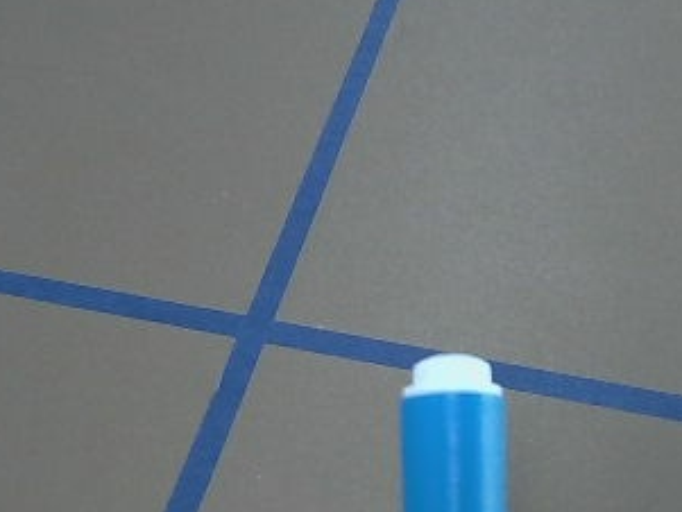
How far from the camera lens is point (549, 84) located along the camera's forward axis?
17.55 inches

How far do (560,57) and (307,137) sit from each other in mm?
117

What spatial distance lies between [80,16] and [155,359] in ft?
0.655

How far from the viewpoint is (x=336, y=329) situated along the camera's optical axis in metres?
0.365

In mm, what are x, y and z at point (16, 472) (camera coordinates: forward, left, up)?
(332, 104, -69)

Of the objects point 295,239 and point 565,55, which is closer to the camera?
point 295,239

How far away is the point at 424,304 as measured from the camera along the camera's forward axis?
370mm

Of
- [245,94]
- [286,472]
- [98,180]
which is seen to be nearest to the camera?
[286,472]

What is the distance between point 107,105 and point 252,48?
0.224 feet

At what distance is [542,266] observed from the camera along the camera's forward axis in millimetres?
380

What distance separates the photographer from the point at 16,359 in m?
0.362

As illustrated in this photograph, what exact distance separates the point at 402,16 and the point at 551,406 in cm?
21.3

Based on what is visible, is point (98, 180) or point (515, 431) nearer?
point (515, 431)

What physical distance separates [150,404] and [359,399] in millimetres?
70

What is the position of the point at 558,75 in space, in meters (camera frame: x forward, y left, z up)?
(0.449, -0.092, 0.075)

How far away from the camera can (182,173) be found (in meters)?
0.420

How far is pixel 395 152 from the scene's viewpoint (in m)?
0.422

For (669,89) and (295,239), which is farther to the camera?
(669,89)

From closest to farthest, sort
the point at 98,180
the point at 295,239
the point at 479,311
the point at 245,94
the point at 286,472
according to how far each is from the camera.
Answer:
the point at 286,472 → the point at 479,311 → the point at 295,239 → the point at 98,180 → the point at 245,94

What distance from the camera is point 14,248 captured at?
39.7cm

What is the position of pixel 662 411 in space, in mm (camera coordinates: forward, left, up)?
(337, -105, -51)

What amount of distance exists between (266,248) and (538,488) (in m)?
0.137

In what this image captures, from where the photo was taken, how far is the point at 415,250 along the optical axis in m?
0.388
